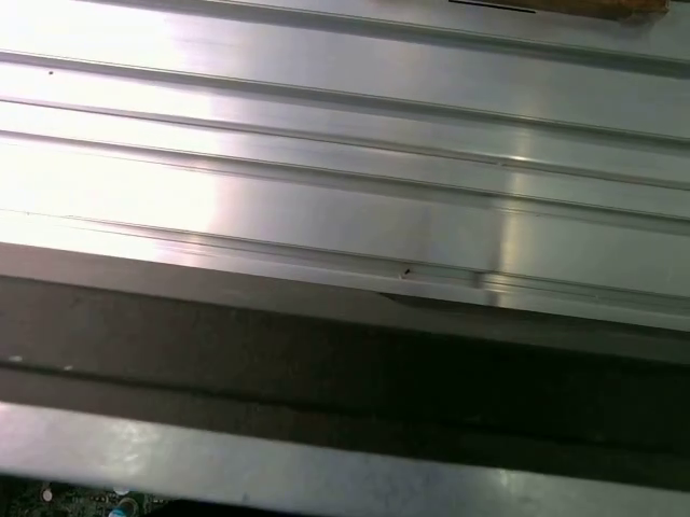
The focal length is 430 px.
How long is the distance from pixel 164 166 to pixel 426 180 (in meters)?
0.13

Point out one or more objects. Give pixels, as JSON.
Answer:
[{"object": "dark case wall", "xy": [323, 365]}]

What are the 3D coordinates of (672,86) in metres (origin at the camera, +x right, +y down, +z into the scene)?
(0.167, -0.090, 0.214)

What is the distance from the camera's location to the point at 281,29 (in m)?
0.21

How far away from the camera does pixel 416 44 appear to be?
0.21 metres

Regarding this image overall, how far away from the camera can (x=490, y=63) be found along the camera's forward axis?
214 mm

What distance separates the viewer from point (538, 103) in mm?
215

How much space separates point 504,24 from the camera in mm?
214

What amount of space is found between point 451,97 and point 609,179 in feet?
0.30

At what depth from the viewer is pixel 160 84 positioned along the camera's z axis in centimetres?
21.5

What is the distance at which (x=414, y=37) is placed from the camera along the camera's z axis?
0.21 m

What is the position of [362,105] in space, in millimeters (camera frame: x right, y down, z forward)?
(10, -80, 215)

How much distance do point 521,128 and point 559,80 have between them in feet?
0.10

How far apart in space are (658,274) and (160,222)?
0.26 m

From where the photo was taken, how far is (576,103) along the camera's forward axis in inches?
8.46
